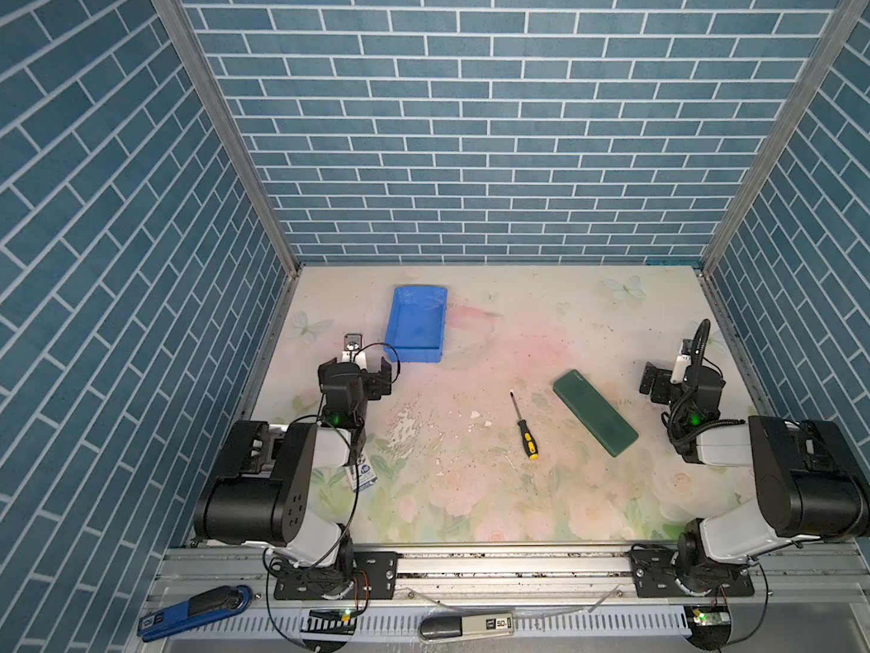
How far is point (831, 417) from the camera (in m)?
0.836
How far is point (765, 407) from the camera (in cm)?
102.0
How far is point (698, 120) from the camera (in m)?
0.944
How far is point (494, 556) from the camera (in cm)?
79.2
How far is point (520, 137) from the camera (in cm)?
97.3
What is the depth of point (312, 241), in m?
1.211
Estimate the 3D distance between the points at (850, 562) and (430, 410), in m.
0.839
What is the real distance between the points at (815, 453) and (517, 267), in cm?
81.8
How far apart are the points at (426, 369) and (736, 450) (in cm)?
64.0
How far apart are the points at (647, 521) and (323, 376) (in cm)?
67.9
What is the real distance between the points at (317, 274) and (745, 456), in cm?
107.1
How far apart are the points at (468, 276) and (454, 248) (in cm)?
9.0
